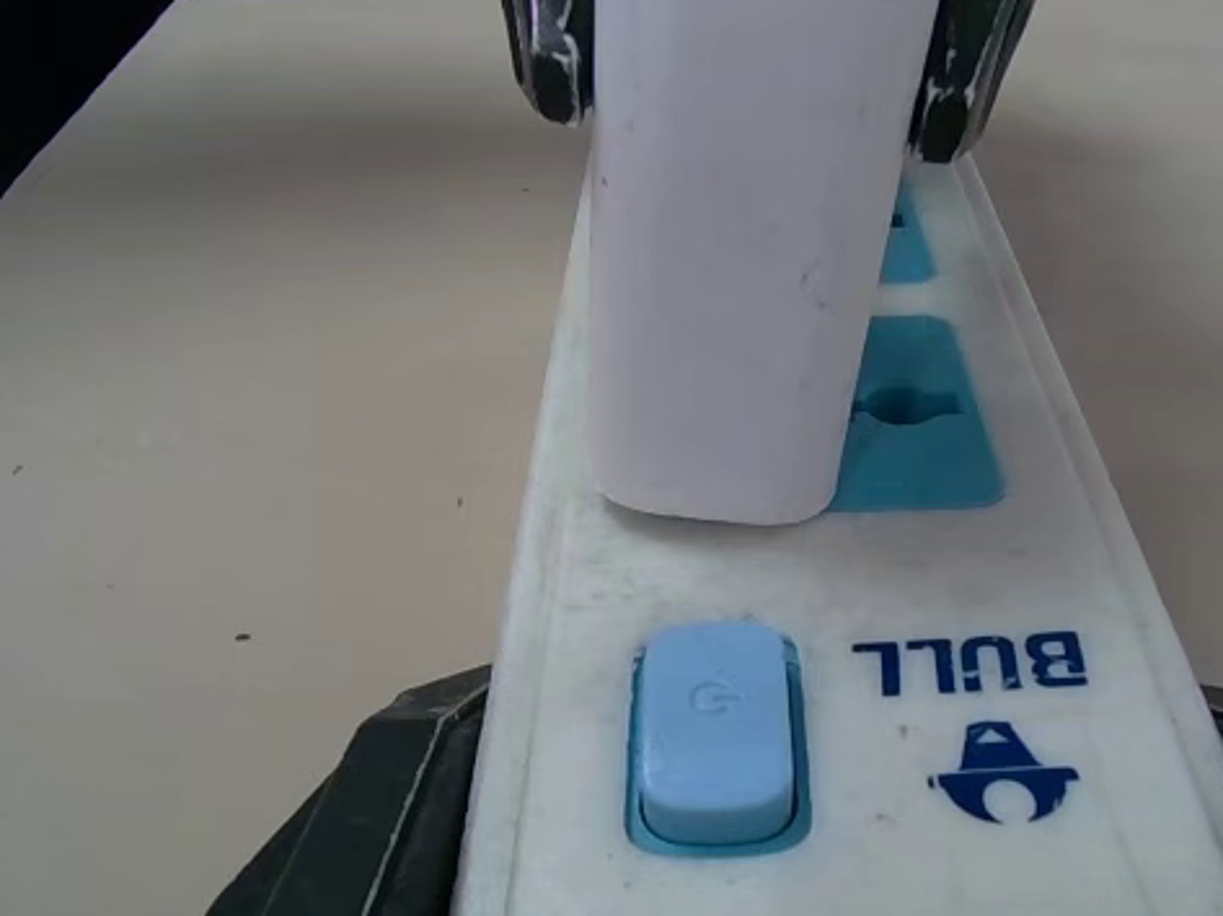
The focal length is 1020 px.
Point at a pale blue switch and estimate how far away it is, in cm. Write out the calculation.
Pixel: (714, 707)
Endpoints: (637, 738), (789, 730)
Span in the image = sqrt((789 - 637)^2 + (738 - 730)^2) = 152 px
True span: about 1.1 cm
Depth = focal length * true span / span in the image = 1020 * 1.1 / 152 = 7.4 cm
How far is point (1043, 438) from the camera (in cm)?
9.8
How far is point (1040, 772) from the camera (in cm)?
7.1
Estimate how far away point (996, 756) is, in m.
0.072
